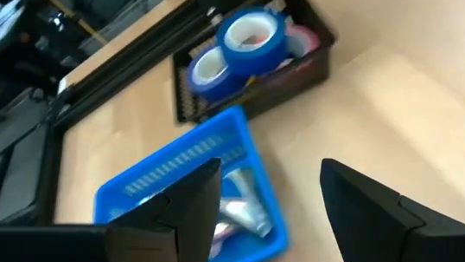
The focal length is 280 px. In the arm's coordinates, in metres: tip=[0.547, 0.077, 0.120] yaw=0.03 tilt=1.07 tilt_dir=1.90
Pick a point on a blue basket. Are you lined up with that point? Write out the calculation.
Blue basket: at (272, 197)
Where the gripper would land if lowered vertically: (342, 241)
Gap right in the image ≈ -0.027 m
Gap up in the image ≈ 0.017 m
Image right, in the arm's axes = (cos(yaw), sin(yaw)) = (cos(0.03), sin(0.03)) = (1.000, 0.030)
Image up, in the arm's axes = (-sin(yaw), cos(yaw)) = (-0.030, 1.000)
Move = gap right × image right + gap up × image up = -0.027 × (1.000, 0.030) + 0.017 × (-0.030, 1.000) = (-0.028, 0.016) m
New position = tip + move = (0.547, 0.077) + (-0.028, 0.016) = (0.519, 0.093) m
Length of the move = √((-0.028)² + 0.016²) = 0.032 m
Lined up (within 0.02 m)? 0.032 ≥ 0.02, so no
